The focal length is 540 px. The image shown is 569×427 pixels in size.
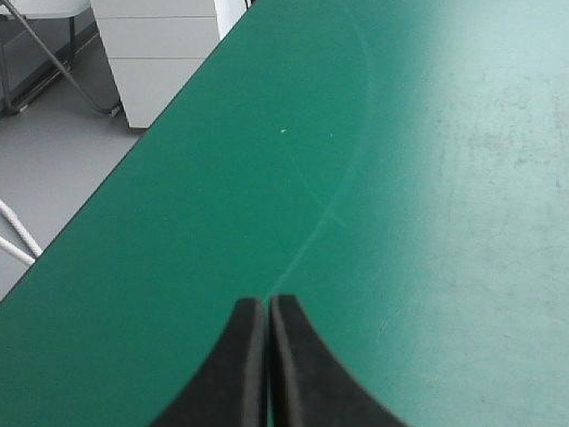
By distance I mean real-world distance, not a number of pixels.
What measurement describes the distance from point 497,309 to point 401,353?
0.216 ft

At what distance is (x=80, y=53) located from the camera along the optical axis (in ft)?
8.364

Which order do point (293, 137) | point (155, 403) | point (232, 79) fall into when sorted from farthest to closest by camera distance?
1. point (232, 79)
2. point (293, 137)
3. point (155, 403)

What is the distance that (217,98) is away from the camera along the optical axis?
0.530 meters

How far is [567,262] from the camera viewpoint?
0.346 meters

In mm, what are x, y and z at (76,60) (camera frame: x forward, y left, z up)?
(2493, 984, 726)

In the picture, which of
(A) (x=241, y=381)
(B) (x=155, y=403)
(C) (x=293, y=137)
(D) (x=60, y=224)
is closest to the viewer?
(A) (x=241, y=381)

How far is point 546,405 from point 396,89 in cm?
31.6

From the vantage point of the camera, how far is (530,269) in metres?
0.343

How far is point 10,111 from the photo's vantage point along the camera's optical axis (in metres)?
2.161

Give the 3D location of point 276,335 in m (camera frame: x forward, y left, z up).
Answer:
(0.098, 0.002, -0.022)

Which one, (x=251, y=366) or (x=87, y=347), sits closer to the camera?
(x=251, y=366)

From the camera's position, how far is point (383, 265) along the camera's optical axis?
0.354 meters

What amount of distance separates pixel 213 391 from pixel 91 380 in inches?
10.25

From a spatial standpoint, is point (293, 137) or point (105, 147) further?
point (105, 147)

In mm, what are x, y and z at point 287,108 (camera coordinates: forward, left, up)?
(506, -3, 100)

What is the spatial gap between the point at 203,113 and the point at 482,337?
1.054ft

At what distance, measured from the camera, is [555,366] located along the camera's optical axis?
29.6 cm

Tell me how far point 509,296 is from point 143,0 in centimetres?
152.0

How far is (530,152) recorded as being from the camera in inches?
16.81

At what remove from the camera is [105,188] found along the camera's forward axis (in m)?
0.441

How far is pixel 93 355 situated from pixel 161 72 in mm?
1573
